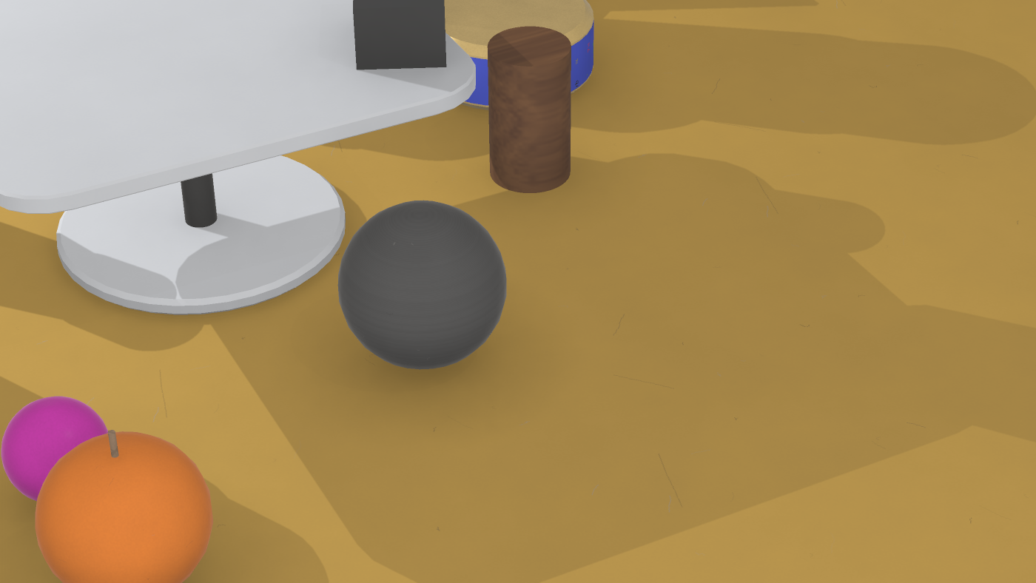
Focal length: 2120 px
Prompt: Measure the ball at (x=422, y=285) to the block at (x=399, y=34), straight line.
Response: 11.1 cm

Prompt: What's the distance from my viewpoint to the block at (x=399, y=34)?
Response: 85.4 cm

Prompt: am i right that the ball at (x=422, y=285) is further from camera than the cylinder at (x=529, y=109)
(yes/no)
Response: no

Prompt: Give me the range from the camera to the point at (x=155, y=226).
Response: 92.6 cm

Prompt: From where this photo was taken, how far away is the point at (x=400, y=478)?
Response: 79.8 cm

